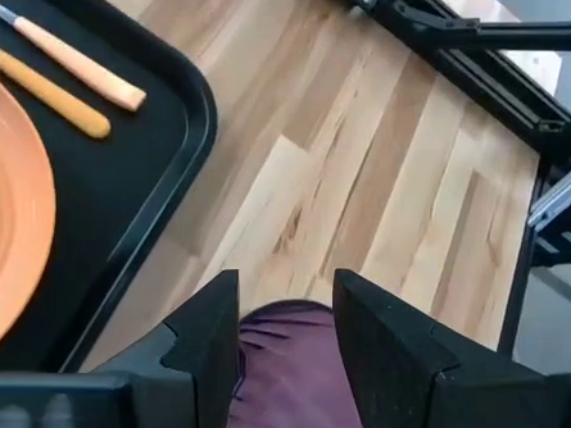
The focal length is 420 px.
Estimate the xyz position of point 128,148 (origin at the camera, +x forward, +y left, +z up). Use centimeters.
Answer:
(32.8, 12.7, 5.4)

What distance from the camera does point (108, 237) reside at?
306 millimetres

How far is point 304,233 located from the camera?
0.386 m

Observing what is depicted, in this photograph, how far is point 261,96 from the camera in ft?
1.307

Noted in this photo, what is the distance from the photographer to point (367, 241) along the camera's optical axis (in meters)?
0.415

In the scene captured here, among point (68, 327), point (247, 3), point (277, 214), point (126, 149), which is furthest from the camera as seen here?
point (247, 3)

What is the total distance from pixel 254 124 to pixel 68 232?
0.188m

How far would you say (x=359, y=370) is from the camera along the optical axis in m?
0.089

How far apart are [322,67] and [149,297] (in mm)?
291

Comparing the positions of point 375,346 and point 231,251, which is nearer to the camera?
point 375,346

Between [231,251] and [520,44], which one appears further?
[520,44]

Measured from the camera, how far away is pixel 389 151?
0.454 meters

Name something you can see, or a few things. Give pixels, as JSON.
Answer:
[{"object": "cup", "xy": [286, 376]}]

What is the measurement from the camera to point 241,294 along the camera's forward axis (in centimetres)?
34.6

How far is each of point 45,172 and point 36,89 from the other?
0.079 metres

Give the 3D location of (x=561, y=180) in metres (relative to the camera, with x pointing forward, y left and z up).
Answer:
(0.526, -0.332, 0.041)

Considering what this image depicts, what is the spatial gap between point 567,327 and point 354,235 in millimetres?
1856

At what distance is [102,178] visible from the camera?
314 millimetres
